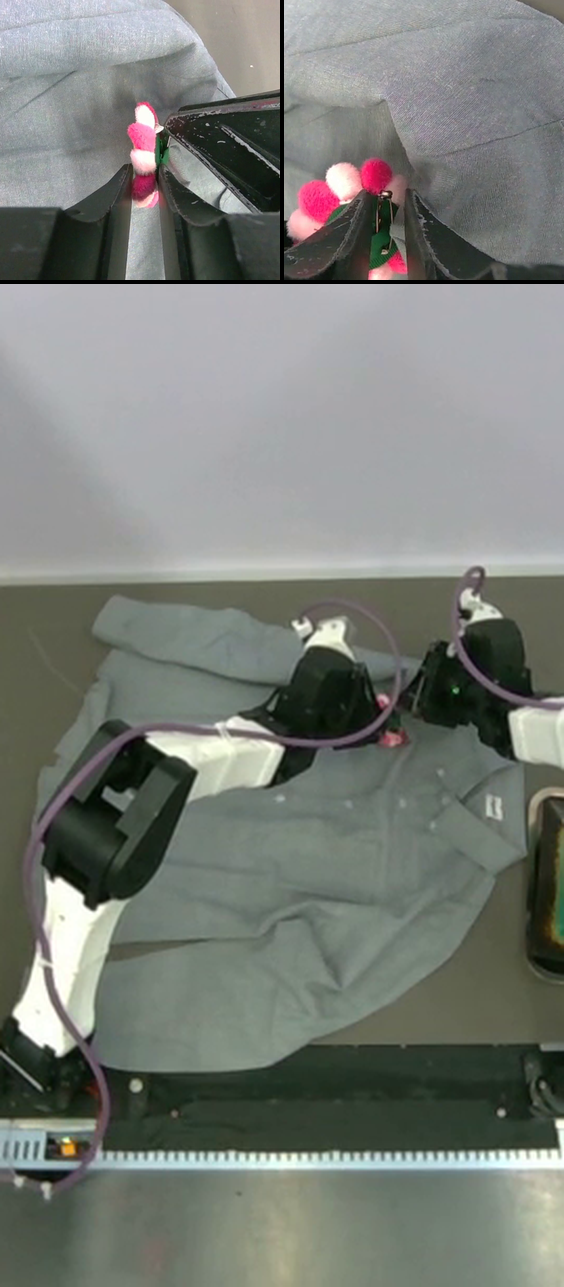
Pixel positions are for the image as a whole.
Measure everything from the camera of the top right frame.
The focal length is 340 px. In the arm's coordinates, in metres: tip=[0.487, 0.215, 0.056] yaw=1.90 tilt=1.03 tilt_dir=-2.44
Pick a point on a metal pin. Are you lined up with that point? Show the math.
Metal pin: pixel (383, 209)
Going straight down, the gripper lands at: (389, 195)
Gap right in the picture ≈ -0.003 m
Gap up in the picture ≈ -0.006 m
Picture right, in the arm's axes = (cos(yaw), sin(yaw)) = (cos(1.90), sin(1.90)) = (-0.323, 0.946)
Picture up, in the arm's axes = (-sin(yaw), cos(yaw)) = (-0.946, -0.323)
Move = gap right × picture right + gap up × picture up = -0.003 × (-0.323, 0.946) + (-0.006) × (-0.946, -0.323) = (0.007, -0.001) m
New position = tip + move = (0.487, 0.215) + (0.007, -0.001) = (0.494, 0.214) m
Distance to move = √(0.007² + (-0.001)²) = 0.007 m
Lined up (within 0.02 m)? 0.007 < 0.02, so yes
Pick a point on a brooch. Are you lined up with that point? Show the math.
Brooch: pixel (340, 186)
Going straight down, the gripper lands at: (389, 195)
Gap right in the picture ≈ -0.019 m
Gap up in the picture ≈ 0.004 m
Picture right, in the arm's axes = (cos(yaw), sin(yaw)) = (cos(1.90), sin(1.90)) = (-0.323, 0.946)
Picture up, in the arm's axes = (-sin(yaw), cos(yaw)) = (-0.946, -0.323)
Move = gap right × picture right + gap up × picture up = -0.019 × (-0.323, 0.946) + 0.004 × (-0.946, -0.323) = (0.002, -0.019) m
New position = tip + move = (0.487, 0.215) + (0.002, -0.019) = (0.489, 0.196) m
Distance to move = √(0.002² + (-0.019)²) = 0.019 m
Lined up (within 0.02 m)? 0.019 < 0.02, so yes
